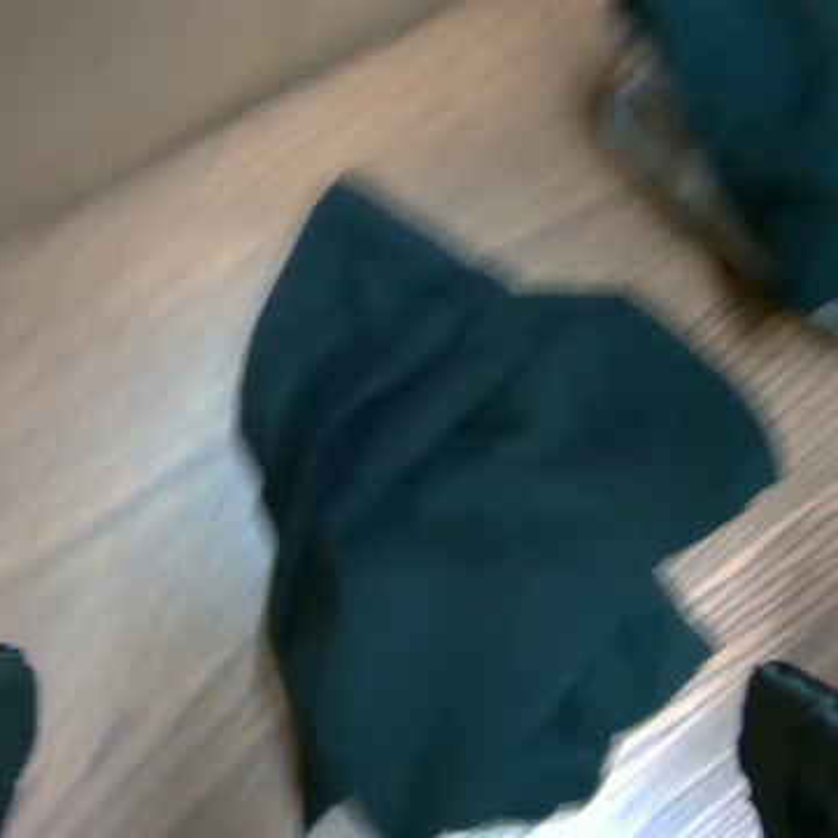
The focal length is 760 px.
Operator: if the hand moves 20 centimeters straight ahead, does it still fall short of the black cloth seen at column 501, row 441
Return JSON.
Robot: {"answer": true}
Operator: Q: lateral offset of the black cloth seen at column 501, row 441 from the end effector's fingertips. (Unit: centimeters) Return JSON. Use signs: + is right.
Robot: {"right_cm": 5.6}
